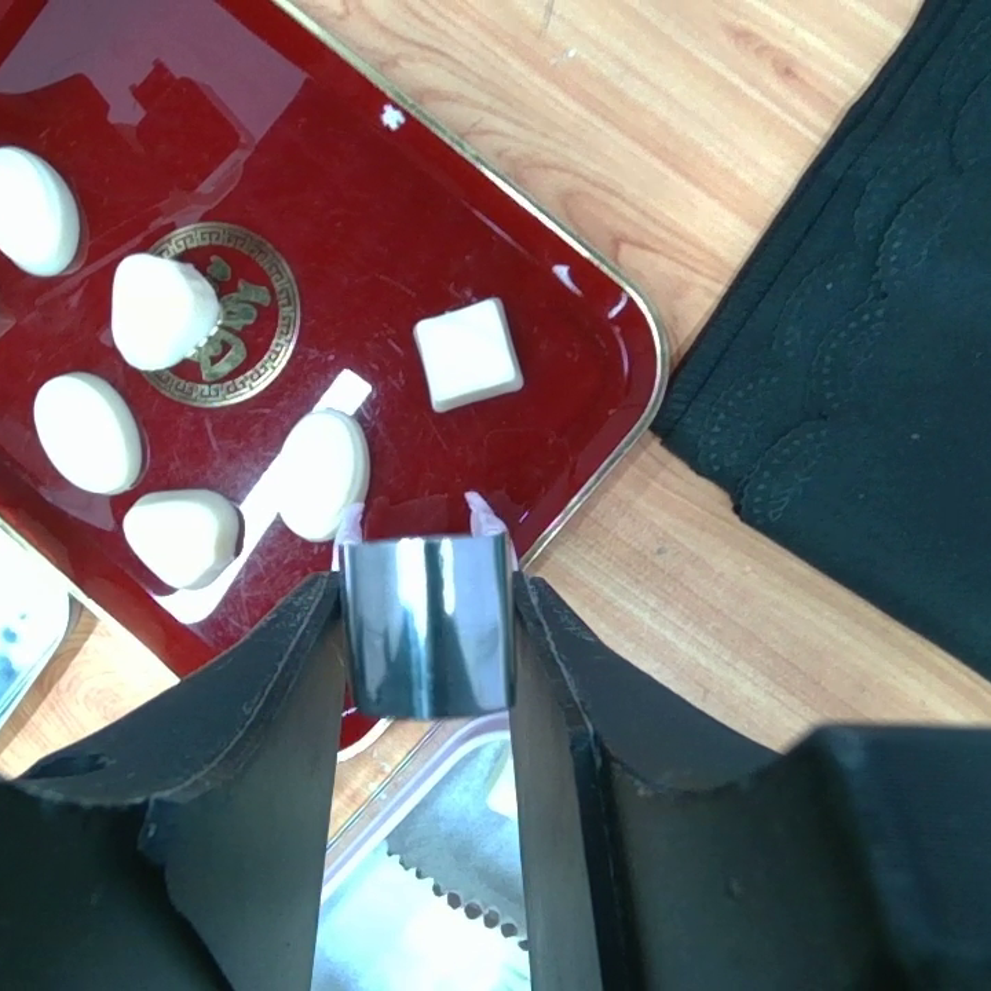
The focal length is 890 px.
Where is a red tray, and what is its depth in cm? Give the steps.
Pixel: (247, 160)
Edge pixels: (22, 537), (388, 88)
Span in the image = sqrt((388 - 22)**2 + (537 - 88)**2) = 579 px
Real span ~ 17.0 cm
Depth = focal length * real span / span in the image = 890 * 17.0 / 579 = 26.1 cm
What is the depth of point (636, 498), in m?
0.258
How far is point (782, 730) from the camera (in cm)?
25.4
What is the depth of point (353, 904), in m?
0.259
